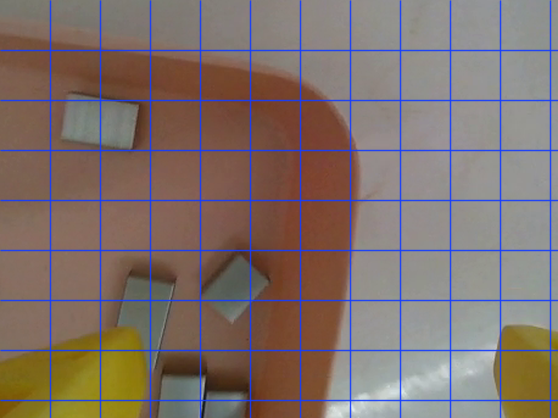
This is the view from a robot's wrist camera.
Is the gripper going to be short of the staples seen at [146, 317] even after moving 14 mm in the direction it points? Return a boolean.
true
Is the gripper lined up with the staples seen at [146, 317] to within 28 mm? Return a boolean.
false
